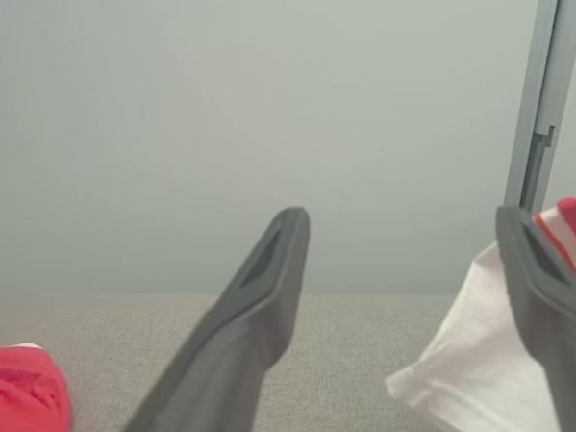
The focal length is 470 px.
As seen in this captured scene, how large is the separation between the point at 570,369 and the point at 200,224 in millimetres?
676

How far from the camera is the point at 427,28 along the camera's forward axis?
1.961ft

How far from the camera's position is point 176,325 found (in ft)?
1.410

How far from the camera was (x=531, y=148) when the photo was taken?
2.188 ft

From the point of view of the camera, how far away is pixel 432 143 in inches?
25.99

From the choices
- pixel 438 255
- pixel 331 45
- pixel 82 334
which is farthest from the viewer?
pixel 438 255

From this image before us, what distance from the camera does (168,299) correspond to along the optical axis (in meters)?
0.477

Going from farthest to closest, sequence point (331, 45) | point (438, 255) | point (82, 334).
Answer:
1. point (438, 255)
2. point (331, 45)
3. point (82, 334)

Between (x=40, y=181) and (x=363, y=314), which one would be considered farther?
(x=40, y=181)

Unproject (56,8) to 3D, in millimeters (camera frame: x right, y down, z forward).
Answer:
(-274, -250, 614)

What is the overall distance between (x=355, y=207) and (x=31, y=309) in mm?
396

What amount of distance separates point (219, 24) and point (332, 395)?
1.549 ft

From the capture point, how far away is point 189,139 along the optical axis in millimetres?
674

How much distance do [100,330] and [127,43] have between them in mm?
367

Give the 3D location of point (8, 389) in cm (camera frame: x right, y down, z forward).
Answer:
(-15.2, 9.5, 31.7)

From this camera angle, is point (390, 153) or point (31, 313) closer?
point (31, 313)

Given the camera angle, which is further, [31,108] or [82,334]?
[31,108]

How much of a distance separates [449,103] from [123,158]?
446 millimetres

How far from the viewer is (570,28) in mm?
587

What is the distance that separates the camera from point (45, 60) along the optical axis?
25.18 inches

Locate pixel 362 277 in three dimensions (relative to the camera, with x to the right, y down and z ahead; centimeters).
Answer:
(11.5, 9.6, 74.9)

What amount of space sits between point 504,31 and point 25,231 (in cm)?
70.6

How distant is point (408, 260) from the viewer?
73.5 cm
